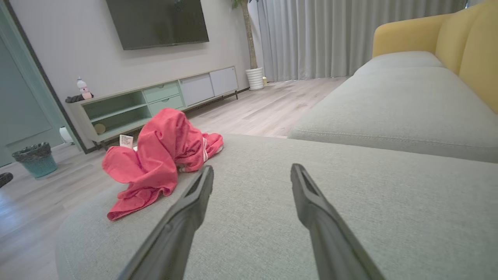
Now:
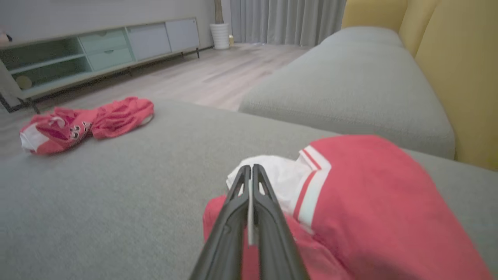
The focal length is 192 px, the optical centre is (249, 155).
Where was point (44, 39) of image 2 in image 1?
[116, 94]
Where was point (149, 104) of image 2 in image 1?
[219, 137]
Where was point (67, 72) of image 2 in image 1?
[132, 119]
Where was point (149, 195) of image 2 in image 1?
[242, 202]
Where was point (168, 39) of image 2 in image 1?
[212, 85]
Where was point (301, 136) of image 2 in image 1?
[361, 154]
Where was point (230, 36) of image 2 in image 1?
[264, 78]
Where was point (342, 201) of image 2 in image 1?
moved
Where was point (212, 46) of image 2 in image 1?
[248, 88]
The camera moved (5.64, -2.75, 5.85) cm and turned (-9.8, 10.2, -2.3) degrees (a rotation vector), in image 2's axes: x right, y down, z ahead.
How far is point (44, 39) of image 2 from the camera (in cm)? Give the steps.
Match in image 1: (116, 94)
Lens distortion: too large to triangulate
Depth by eye: about 140.5 cm
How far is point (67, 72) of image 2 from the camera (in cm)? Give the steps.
Match in image 1: (132, 119)
Lens distortion: too large to triangulate
Depth by eye: about 169.9 cm
